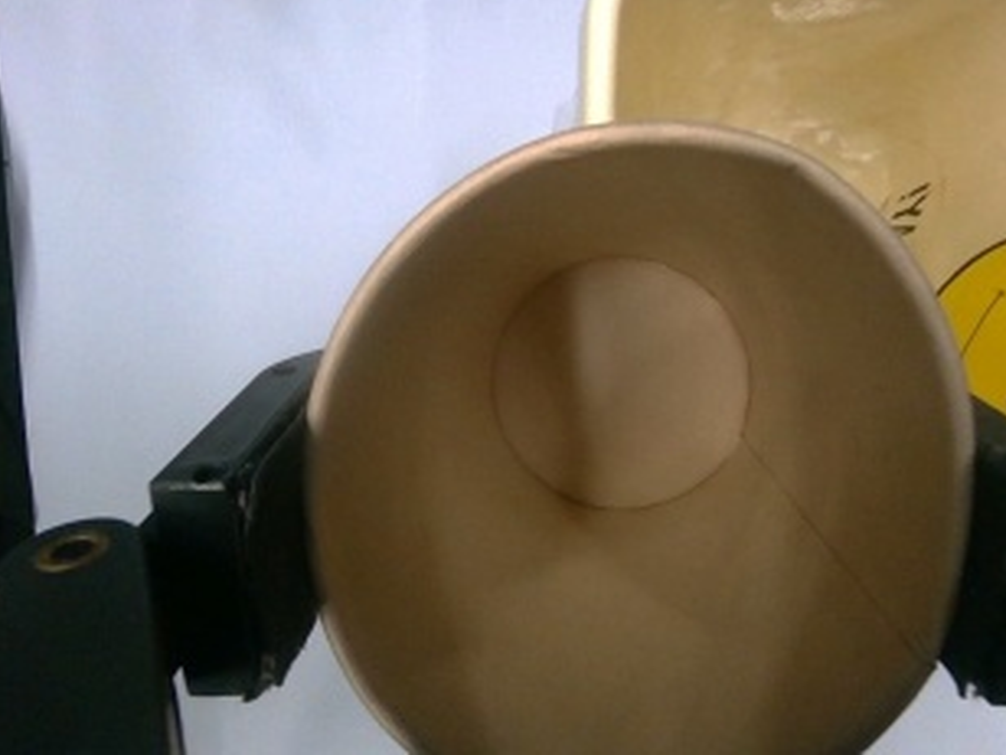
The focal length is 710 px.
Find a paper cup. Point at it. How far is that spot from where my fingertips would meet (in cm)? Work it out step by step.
Where the fingertips would meet: at (577, 403), depth ≈ 11.2 cm
Paper cup: at (638, 446), depth ≈ 14.5 cm
Forward = object depth − fingertip depth = 14.5 − 11.2 = 3.3 cm
Right of the fingertips ≈ 1.5 cm
Down from the fingertips ≈ 1.1 cm
Total distance = √(forward² + right² + down²) = √(3.3² + 1.5² + 1.1²) = 3.8 cm
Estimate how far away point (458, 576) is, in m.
0.092
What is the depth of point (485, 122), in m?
0.332
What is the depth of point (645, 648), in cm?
9.5
